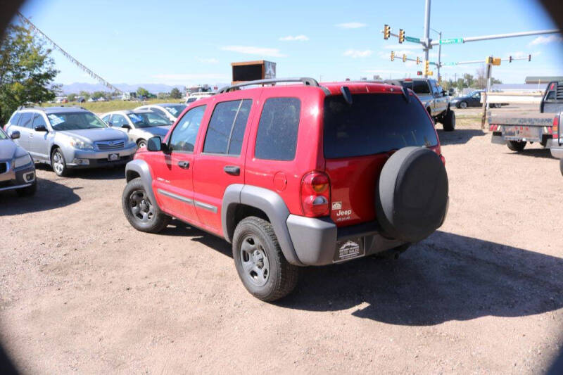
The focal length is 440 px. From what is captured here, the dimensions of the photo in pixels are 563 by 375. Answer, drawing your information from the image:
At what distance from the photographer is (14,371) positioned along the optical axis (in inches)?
126

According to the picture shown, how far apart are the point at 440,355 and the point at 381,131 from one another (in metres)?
1.88

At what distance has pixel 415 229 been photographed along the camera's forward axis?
3.69 meters

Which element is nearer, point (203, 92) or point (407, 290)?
point (407, 290)

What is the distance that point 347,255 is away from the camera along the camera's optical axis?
3.69 m

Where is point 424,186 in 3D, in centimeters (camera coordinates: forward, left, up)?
(367, -119, 1)

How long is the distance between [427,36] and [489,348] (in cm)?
3228

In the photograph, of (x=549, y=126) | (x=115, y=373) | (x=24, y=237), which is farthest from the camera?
(x=549, y=126)

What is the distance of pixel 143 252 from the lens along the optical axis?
5520 mm

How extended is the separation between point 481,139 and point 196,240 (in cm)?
1260

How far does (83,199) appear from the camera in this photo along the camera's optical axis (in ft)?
28.0

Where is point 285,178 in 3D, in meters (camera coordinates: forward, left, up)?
(3.66, -0.03, 0.08)

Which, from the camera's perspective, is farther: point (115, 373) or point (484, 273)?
point (484, 273)

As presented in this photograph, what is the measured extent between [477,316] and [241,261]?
2.18 m

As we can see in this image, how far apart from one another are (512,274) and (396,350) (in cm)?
204

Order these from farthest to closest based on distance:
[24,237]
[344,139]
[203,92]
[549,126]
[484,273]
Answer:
1. [203,92]
2. [549,126]
3. [24,237]
4. [484,273]
5. [344,139]

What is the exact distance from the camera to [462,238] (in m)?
5.72

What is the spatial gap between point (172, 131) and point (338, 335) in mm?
3258

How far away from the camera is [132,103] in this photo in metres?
55.9

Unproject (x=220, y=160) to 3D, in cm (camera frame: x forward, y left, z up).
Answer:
(445, 61, 28)

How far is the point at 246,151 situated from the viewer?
13.6ft

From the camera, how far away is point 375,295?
4234 mm

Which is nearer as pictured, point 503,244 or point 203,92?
point 503,244
